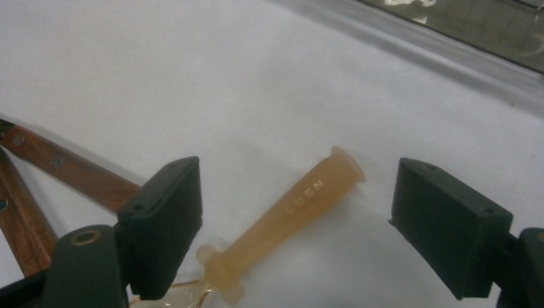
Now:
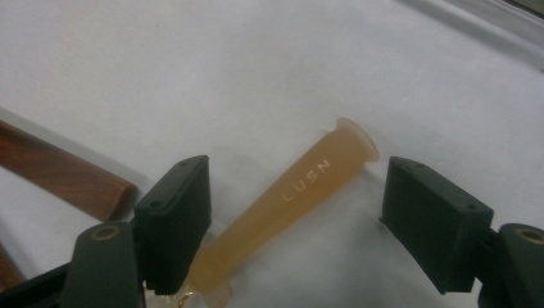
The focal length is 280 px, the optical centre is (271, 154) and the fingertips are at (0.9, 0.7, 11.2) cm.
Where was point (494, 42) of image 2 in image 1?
[468, 82]
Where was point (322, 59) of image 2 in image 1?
[321, 99]
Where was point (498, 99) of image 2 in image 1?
[473, 129]
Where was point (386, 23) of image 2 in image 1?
[375, 69]
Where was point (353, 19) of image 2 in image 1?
[347, 67]
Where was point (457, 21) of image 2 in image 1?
[435, 65]
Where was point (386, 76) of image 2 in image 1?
[375, 111]
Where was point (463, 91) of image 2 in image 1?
[442, 122]
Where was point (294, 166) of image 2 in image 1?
[295, 186]
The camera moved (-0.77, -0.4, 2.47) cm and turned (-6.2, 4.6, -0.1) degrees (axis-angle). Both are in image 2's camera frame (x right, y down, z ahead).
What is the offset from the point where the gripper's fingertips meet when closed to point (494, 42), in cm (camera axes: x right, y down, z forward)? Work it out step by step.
Match in image 1: (468, 82)
Lens distortion: small
Without the rotation = (468, 82) rotated by (6.2, -4.6, 0.1) degrees = (442, 54)
Shift in x = 442 - 494 = -52 px
Pixels from centre = 442 - 271 = 171 px
Depth = (focal length * move right - pixels from centre * move ahead) / shift = (280 * (-0.77) - 171 * 2.47) / (-52) = (-215.6 - 422.37) / (-52) = -637.97 / (-52) = 12.3 cm
Right of the camera = (x - centre x) * depth / focal length = (494 - 271) * 12.3 / 280 = 9.8 cm
Down from the camera = (y - centre y) * depth / focal length = (42 - 154) * 12.3 / 280 = -4.9 cm
From the fingertips = (right, down, depth) - fingertips = (9.8, -4.9, 12.3) - (0.9, 0.7, 11.2) = (8.9, -5.6, 1.1) cm
Between the fingers? no
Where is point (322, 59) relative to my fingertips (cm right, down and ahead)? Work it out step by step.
Match in image 1: (321, 99)
Lens distortion: small
Without the rotation = (321, 99) rotated by (6.2, -4.6, 0.1) degrees = (299, 68)
Shift in x = 299 - 322 = -23 px
Pixels from centre = 299 - 271 = 28 px
Depth = (focal length * move right - pixels from centre * move ahead) / shift = (280 * (-0.77) - 28 * 2.47) / (-23) = (-215.6 - 69.16) / (-23) = -284.76 / (-23) = 12.4 cm
Right of the camera = (x - centre x) * depth / focal length = (322 - 271) * 12.4 / 280 = 2.3 cm
Down from the camera = (y - centre y) * depth / focal length = (59 - 154) * 12.4 / 280 = -4.2 cm
From the fingertips = (right, down, depth) - fingertips = (2.3, -4.2, 12.4) - (0.9, 0.7, 11.2) = (1.4, -4.9, 1.2) cm
Between the fingers? no
